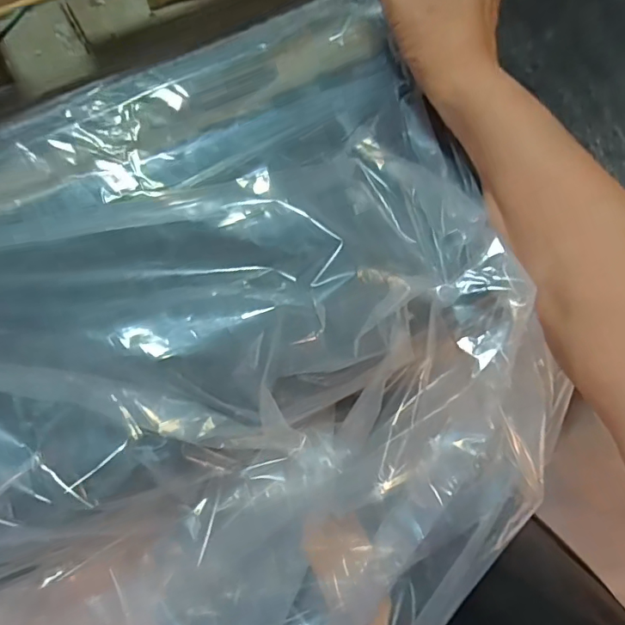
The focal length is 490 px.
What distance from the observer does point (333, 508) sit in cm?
32.8

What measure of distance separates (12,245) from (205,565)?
23.0cm

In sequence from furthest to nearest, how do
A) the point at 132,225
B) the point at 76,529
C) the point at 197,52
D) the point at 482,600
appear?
1. the point at 482,600
2. the point at 197,52
3. the point at 132,225
4. the point at 76,529

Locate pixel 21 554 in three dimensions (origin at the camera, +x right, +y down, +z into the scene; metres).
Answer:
(-0.160, 0.133, 0.253)

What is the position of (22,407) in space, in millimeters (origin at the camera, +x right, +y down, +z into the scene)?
(-158, 52, 258)

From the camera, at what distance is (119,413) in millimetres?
269

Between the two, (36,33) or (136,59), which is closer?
(136,59)

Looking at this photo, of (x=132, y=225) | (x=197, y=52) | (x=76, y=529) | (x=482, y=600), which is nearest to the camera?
(x=76, y=529)

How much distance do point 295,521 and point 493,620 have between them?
207mm

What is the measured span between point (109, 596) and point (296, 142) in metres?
0.313

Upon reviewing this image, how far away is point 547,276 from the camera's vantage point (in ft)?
0.935

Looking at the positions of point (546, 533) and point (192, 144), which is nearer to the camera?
point (192, 144)

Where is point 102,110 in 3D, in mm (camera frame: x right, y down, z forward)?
(-132, -125, 317)

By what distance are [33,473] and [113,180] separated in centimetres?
18.0

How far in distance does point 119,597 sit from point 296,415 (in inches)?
6.12

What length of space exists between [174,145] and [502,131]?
0.199 meters

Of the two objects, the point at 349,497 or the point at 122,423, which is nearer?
the point at 122,423

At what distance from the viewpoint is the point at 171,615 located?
0.283m

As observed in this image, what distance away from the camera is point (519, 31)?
0.392 metres

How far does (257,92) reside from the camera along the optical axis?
0.339 meters

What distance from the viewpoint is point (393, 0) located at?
1.080 feet

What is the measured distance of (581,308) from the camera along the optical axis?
0.899 ft

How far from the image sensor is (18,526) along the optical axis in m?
0.250
